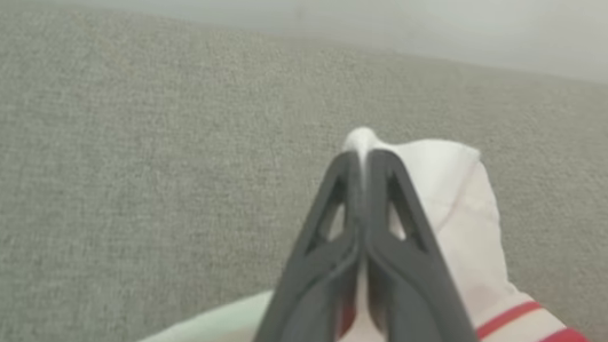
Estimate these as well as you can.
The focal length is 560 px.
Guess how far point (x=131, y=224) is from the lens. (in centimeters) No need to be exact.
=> Somewhere near 19 cm.
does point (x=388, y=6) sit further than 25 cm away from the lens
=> Yes
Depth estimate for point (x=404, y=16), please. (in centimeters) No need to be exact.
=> The depth is 47 cm.
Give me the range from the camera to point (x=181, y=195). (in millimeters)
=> 205 mm from the camera.
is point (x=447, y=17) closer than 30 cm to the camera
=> No
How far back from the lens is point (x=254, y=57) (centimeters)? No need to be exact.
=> Looks like 29 cm.
